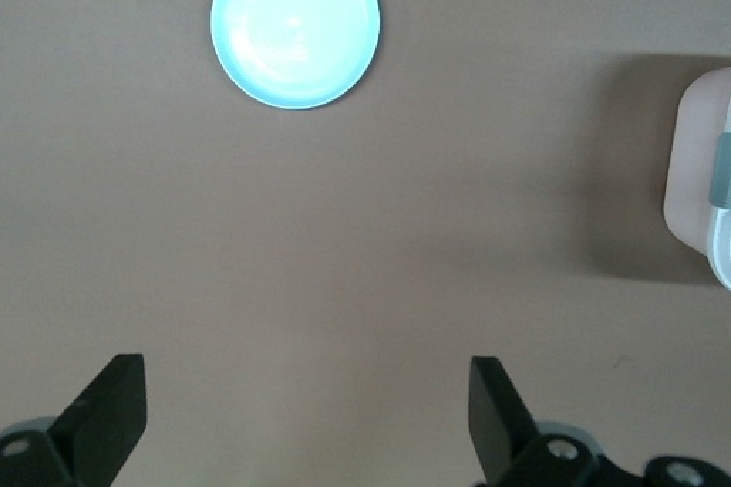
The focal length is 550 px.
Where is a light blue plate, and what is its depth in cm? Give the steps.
Position in the image: (295, 10)
Edges: (211, 22), (379, 22)
Size in pixels = 379 − 211 = 168 px
True size ≈ 18.5 cm
Depth = focal length × true size ÷ size in pixels = 550 × 18.5 ÷ 168 = 60.6 cm
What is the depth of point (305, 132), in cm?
63.6
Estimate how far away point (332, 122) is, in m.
0.632
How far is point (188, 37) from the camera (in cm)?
62.7
